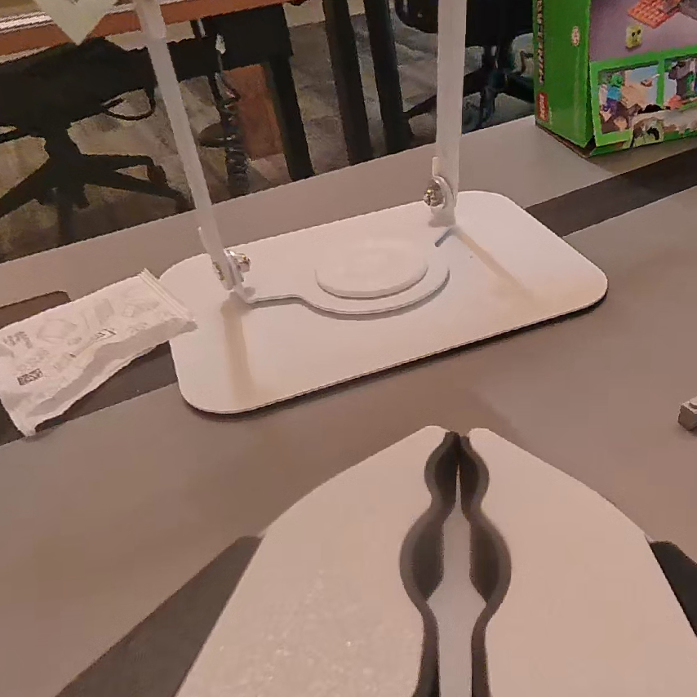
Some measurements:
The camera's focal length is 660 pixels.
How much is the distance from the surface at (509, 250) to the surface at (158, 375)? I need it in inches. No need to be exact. Somewhere around 8 in.
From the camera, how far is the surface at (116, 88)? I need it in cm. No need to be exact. Roughly 162 cm.
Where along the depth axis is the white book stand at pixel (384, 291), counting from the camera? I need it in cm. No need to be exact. 36 cm.
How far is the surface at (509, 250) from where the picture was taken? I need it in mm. I'd say 393 mm.
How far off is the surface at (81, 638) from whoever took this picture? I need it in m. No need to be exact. The depth is 0.22 m.
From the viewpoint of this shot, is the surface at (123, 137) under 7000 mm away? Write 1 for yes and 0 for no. 1
